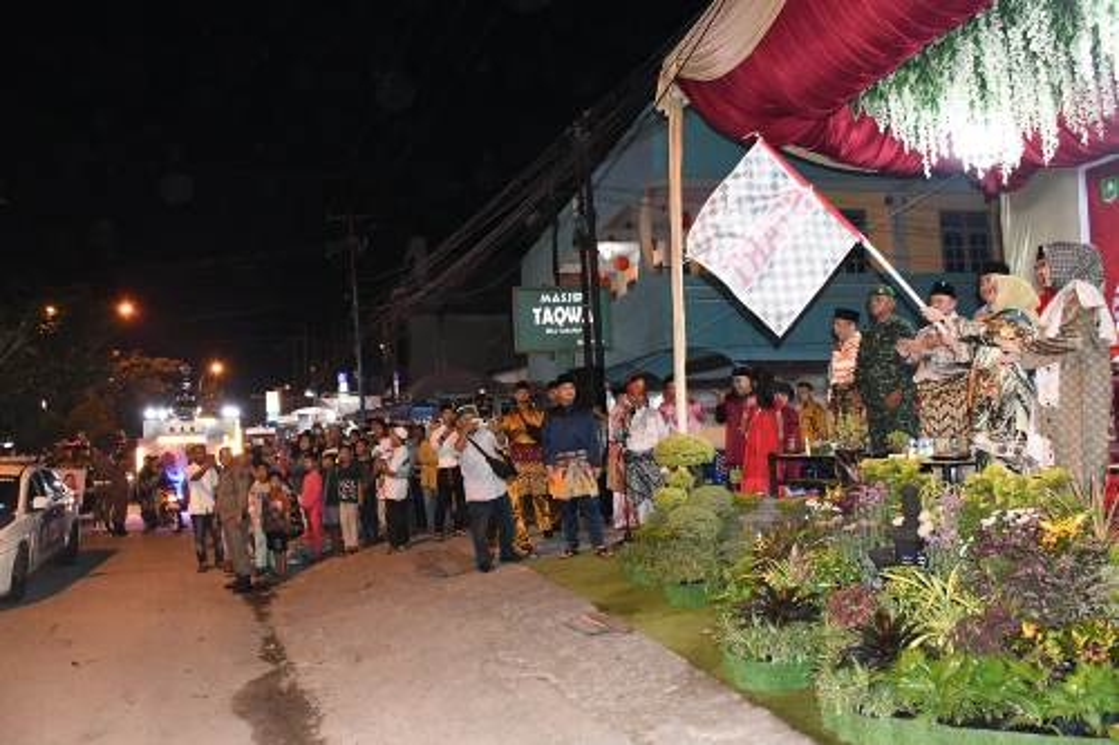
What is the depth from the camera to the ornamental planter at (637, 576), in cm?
980.5
